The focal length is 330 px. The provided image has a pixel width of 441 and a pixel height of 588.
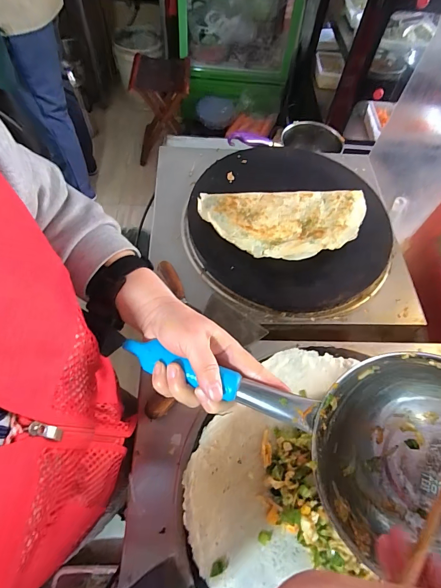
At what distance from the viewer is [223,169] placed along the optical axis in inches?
26.85

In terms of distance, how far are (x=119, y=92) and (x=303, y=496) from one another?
209.8 centimetres

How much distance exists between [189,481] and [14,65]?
1338 mm

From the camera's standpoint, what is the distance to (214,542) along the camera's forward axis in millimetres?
376

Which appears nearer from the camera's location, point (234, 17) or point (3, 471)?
point (3, 471)

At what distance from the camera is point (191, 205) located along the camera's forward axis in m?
0.64

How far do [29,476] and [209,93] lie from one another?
6.449 ft

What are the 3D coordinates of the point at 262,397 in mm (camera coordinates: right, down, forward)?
(38, 93, 300)

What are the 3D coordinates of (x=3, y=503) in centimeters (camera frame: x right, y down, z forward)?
(-12.5, 12.0, 19.1)

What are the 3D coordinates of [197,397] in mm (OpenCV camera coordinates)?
(-21, 94, 300)

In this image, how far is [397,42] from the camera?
1216 mm

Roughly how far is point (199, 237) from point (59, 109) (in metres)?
1.10

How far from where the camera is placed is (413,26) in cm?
127.3

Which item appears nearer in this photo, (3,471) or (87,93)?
(3,471)

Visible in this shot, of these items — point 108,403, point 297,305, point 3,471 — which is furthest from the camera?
point 297,305

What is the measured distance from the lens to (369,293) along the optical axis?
599mm

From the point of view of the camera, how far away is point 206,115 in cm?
189.5

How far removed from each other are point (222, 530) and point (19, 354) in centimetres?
31.9

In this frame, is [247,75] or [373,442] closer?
[373,442]

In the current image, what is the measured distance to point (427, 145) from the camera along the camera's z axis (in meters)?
1.25

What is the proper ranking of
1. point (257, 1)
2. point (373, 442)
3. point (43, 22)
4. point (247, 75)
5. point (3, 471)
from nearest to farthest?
1. point (3, 471)
2. point (373, 442)
3. point (43, 22)
4. point (257, 1)
5. point (247, 75)

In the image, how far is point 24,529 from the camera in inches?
8.32

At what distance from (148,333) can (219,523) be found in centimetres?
24.5
